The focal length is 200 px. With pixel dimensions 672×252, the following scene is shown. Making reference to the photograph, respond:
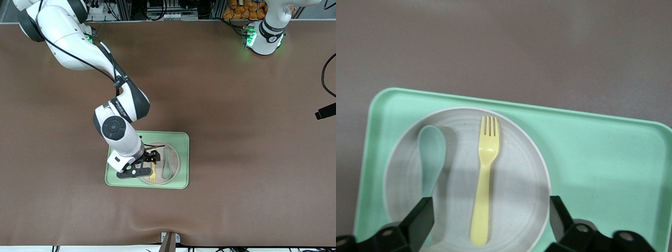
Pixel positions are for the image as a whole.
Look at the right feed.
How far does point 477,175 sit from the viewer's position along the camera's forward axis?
0.254 meters

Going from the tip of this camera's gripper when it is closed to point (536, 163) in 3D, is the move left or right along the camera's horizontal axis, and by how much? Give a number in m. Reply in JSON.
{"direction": "right", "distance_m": 0.048}

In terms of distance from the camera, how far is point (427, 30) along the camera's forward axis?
0.265 meters

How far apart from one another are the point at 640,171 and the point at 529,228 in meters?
0.148

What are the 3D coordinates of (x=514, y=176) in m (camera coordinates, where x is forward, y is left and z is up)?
(0.250, -0.011, -0.062)

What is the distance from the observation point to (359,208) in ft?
0.853

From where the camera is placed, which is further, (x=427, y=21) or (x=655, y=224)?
(x=427, y=21)

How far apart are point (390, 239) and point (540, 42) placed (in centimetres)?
24.2

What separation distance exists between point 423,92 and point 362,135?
10.6cm

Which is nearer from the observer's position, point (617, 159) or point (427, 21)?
point (617, 159)

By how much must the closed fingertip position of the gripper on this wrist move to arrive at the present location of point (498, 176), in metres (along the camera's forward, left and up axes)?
(0.088, -0.003, -0.001)

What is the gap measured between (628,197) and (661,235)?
52 millimetres

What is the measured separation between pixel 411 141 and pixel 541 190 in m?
0.170

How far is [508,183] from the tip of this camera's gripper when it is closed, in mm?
89

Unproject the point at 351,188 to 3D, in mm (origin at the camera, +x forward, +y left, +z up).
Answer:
(271, 208, -83)

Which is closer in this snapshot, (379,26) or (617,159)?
(617,159)

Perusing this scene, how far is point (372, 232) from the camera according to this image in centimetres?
26.4

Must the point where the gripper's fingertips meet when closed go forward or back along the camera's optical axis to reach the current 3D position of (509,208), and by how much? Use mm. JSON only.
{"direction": "forward", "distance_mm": 86}

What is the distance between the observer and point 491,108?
25.5 cm

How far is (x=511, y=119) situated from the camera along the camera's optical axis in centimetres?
25.1

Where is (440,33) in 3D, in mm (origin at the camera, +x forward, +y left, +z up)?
(263, 85, 123)

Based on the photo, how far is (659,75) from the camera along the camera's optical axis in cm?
23.7

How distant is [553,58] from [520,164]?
5.35 inches

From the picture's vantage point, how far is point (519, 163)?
9.82 inches

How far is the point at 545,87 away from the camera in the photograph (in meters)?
0.249
